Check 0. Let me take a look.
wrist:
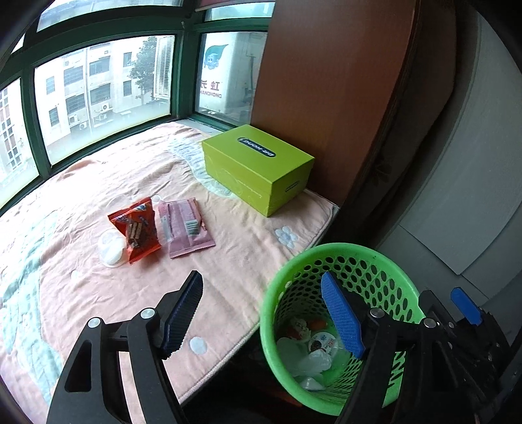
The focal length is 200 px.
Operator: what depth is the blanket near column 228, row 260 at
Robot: It's about 30.9 centimeters away.
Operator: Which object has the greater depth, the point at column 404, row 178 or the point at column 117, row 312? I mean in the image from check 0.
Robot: The point at column 404, row 178 is more distant.
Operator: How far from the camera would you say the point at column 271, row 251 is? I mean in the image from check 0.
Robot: Roughly 33.2 centimeters.
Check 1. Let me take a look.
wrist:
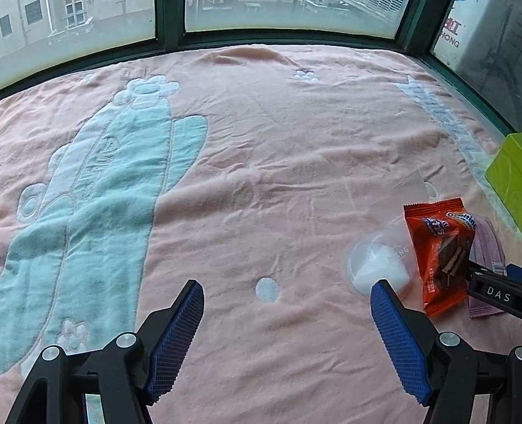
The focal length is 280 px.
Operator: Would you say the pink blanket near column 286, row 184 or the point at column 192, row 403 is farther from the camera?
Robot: I'd go with the pink blanket near column 286, row 184.
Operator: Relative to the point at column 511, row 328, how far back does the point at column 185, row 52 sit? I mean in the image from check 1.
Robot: 25.1 centimeters.
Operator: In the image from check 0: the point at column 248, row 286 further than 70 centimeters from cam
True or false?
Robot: False
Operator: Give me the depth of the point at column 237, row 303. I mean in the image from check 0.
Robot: It's about 26.2 centimeters away.
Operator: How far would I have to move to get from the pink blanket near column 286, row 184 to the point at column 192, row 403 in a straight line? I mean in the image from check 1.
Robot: Looks like 21.5 centimeters.
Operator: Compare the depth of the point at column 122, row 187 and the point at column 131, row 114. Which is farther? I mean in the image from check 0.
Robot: My answer is the point at column 131, row 114.
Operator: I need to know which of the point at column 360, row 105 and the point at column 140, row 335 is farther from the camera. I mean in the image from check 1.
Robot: The point at column 360, row 105 lies farther out.
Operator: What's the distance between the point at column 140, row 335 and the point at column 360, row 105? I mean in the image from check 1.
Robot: ~41.8 centimeters
